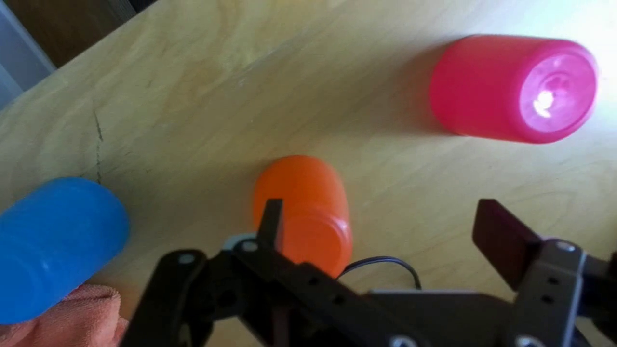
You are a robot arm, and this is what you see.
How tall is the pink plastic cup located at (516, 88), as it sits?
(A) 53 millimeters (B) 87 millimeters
B

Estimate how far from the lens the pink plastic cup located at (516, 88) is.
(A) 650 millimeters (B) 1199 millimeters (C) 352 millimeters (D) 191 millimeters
D

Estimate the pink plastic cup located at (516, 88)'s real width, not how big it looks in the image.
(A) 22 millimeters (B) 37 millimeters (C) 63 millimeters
C

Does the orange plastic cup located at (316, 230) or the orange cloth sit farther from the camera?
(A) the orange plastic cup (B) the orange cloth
B

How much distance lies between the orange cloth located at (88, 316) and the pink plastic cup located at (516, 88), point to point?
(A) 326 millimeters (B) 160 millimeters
A

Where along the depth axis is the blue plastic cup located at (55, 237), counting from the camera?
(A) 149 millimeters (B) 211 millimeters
B

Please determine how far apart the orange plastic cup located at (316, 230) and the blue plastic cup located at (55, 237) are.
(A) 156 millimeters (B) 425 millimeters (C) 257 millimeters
A

